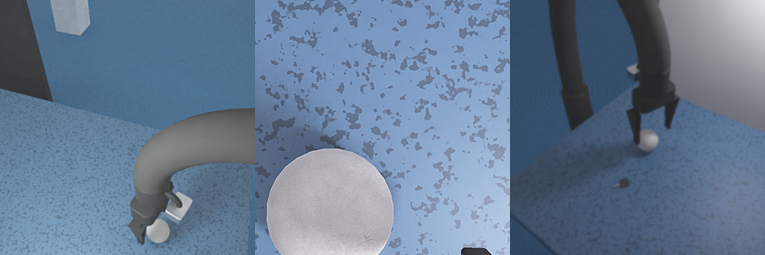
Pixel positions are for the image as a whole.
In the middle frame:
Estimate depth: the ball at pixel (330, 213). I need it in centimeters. 14.7 centimeters.
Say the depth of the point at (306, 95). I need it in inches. 8.0 inches.
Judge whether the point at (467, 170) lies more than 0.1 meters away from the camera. Yes.
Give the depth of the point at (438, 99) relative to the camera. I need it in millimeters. 207 millimeters.
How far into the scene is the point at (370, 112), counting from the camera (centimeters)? 20.5 centimeters.
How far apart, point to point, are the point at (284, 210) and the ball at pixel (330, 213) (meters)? 0.019 meters.
